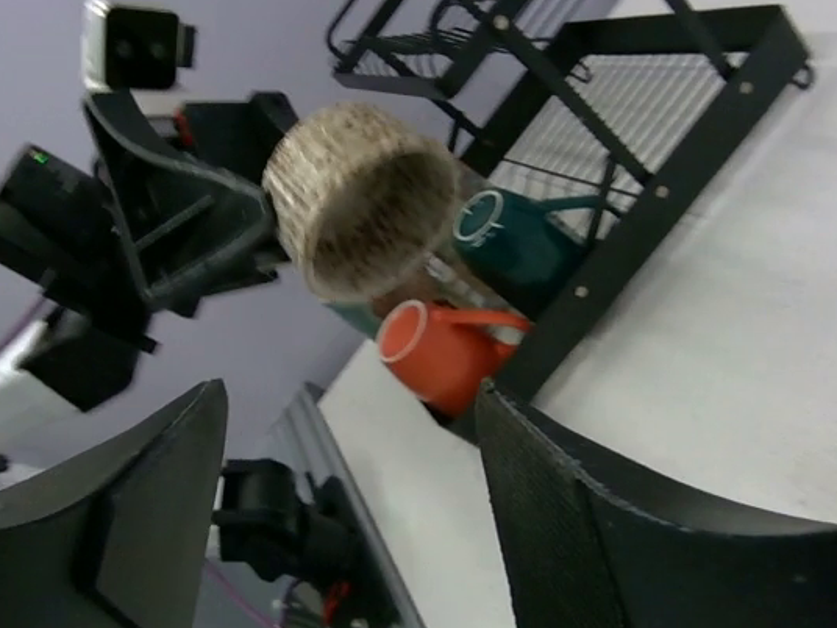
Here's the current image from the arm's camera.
> If the only one of the speckled beige cup near (353, 177) and the dark teal mug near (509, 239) left unmoved is the one nearest the lens, is the speckled beige cup near (353, 177) left unmoved?
1. no 2. yes
2
> Which direction, left or right, is a sideways-moving arm going if it passes over the speckled beige cup near (353, 177) before the dark teal mug?
1. right 2. left
1
> A pointer held at the speckled beige cup near (353, 177) should indicate the dark teal mug. Which way in the image does it aim horizontally, left or right?
1. right 2. left
1
> Which has less clearance from the photo's top edge, the speckled beige cup near (353, 177) or the orange cup near (433, 346)?
1. the speckled beige cup 2. the orange cup
1
> Would it be accurate to say the speckled beige cup near (353, 177) is farther from the camera than the dark teal mug?
1. no 2. yes
1
